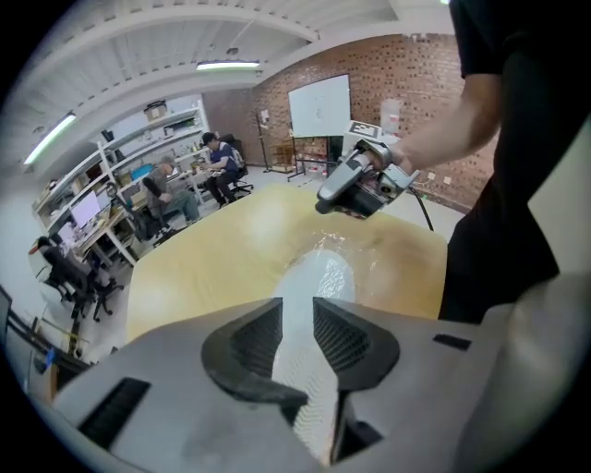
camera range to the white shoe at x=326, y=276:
206 mm.
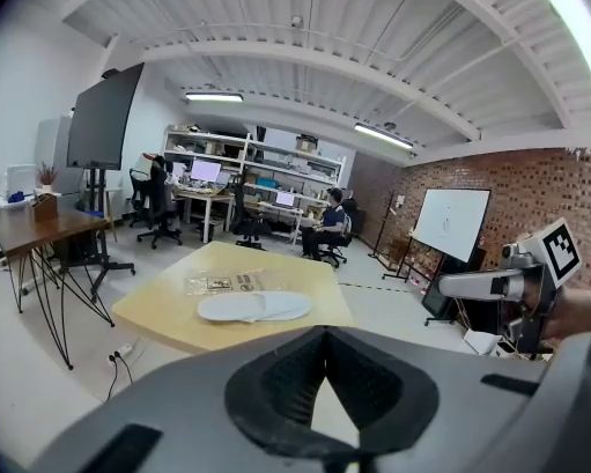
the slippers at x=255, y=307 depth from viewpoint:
443 mm.
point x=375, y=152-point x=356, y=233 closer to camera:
Point x=375, y=152.
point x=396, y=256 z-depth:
3236 mm.
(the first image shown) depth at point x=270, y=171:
3746 mm.
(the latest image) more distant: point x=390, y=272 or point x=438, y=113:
Point x=390, y=272.
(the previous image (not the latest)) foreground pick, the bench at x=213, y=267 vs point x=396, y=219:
The bench at x=213, y=267.
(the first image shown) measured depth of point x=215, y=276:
233 mm.
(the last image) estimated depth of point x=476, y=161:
1770 mm.
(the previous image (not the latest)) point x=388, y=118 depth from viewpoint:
1375 mm.
